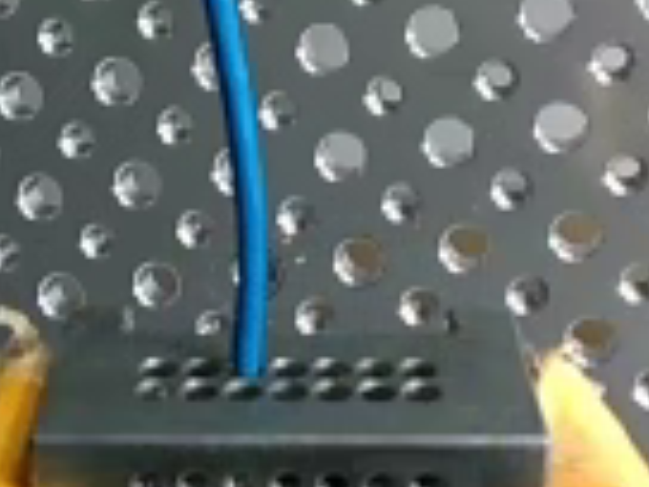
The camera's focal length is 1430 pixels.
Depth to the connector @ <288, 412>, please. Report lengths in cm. 11.5 cm
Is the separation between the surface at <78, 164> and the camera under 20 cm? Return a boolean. False
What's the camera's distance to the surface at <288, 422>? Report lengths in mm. 115 mm
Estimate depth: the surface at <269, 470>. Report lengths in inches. 4.5 in
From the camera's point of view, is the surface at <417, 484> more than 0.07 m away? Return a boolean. True
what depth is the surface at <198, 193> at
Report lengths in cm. 27.1 cm
